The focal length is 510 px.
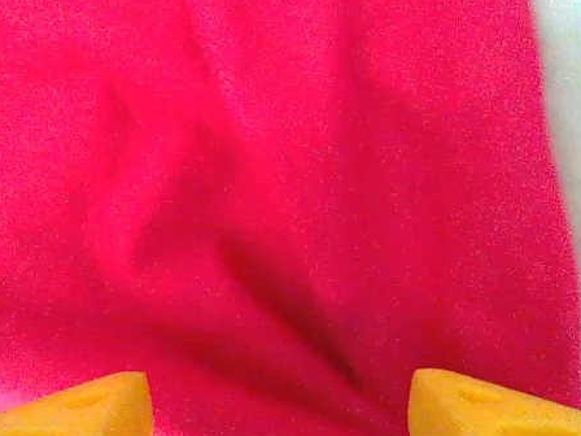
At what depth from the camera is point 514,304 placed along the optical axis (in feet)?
0.378

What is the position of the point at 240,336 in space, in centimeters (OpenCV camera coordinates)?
(-1.4, 3.2, 13.8)

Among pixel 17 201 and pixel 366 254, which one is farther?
pixel 17 201

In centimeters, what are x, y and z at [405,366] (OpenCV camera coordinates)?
(2.8, 3.6, 12.7)

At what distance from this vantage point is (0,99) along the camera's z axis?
6.08 inches

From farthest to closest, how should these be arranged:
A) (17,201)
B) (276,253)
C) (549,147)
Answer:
(17,201)
(276,253)
(549,147)

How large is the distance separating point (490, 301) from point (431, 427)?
4.3cm

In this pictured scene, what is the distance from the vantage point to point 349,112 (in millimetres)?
117

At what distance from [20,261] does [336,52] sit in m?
0.119

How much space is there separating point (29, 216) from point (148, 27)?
7.1cm

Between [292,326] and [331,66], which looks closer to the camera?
[331,66]

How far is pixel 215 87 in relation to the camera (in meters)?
0.125

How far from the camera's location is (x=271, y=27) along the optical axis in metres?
0.117

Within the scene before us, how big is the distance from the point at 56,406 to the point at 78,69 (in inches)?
3.88

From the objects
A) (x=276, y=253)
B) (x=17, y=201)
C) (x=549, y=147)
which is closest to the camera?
(x=549, y=147)

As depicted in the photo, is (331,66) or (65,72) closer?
(331,66)

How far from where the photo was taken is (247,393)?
141 millimetres

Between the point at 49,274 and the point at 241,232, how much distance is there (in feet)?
0.228

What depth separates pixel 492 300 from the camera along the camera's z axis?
117mm

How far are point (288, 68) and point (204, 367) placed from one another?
85 mm

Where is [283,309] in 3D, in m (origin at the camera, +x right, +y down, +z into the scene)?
(-0.002, 0.024, 0.134)

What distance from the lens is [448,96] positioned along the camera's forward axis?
0.109 meters

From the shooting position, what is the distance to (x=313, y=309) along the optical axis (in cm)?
12.9
